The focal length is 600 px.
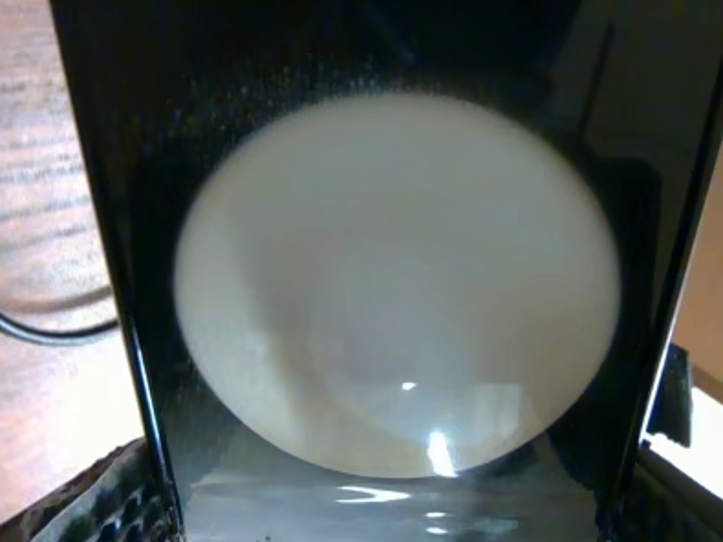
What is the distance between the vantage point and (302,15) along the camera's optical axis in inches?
2.43

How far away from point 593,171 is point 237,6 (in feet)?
0.139

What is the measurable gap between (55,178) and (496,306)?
155 millimetres

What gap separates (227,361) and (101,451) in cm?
20.9

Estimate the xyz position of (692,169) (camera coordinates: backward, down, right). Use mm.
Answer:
(-64, -11, 37)

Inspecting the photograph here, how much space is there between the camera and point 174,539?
98mm

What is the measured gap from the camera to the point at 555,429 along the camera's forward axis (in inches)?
3.18

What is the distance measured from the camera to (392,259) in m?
0.071

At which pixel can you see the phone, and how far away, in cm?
[401, 301], 7.3 cm

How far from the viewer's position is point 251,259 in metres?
0.073

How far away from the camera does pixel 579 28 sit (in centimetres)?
6.0

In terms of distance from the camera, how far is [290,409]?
0.271 ft

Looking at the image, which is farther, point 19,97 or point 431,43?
point 19,97

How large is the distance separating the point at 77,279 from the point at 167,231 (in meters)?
0.149

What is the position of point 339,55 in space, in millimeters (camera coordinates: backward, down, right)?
(-63, -23, -2)

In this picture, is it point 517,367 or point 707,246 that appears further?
point 707,246

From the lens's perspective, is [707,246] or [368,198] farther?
[707,246]

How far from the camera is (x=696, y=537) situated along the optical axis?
0.070 metres
